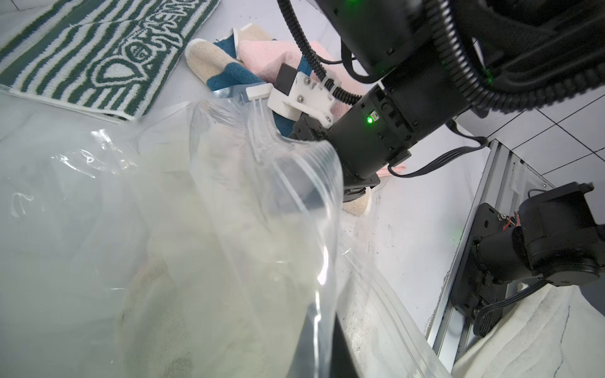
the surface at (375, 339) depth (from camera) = 0.24 meters
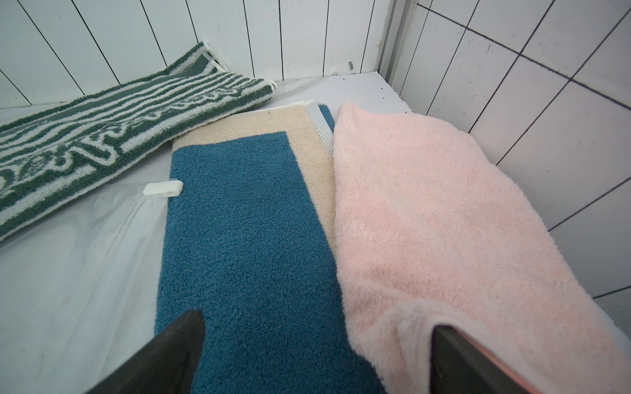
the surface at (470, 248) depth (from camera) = 0.17 meters
